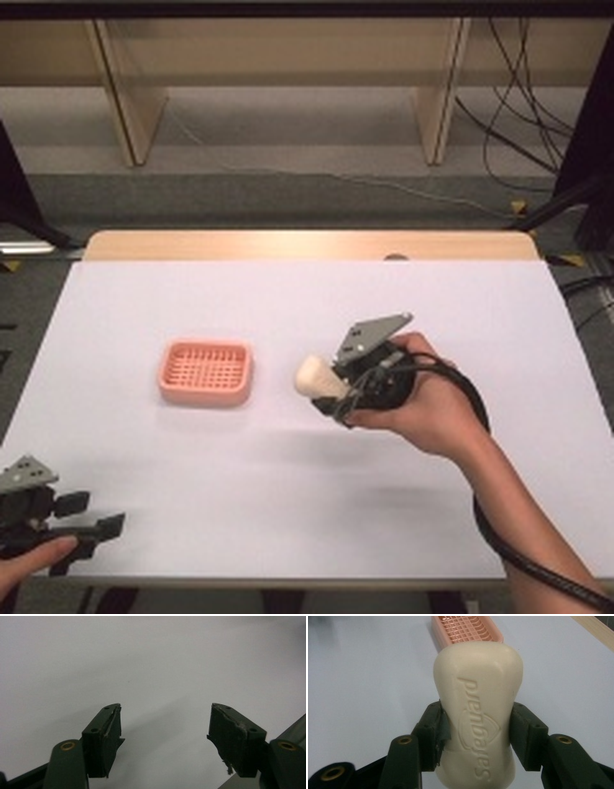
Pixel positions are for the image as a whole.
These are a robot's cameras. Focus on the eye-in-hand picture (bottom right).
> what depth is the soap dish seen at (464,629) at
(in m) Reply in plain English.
The range from the camera to the soap dish seen at (464,629) is 0.253m.
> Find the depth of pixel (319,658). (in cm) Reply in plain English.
From where the picture was taken, pixel (319,658) is about 23.5cm away.
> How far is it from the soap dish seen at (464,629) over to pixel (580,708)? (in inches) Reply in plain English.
Measured point to point, the soap dish seen at (464,629) and pixel (580,708) are 8.2in apart.
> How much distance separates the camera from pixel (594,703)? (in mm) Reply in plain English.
Seen from the camera, pixel (594,703) lies at a depth of 226mm.
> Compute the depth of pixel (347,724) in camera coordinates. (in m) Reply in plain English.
Relative to the camera, pixel (347,724) sits at a depth of 0.194m.
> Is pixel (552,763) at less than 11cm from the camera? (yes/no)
yes
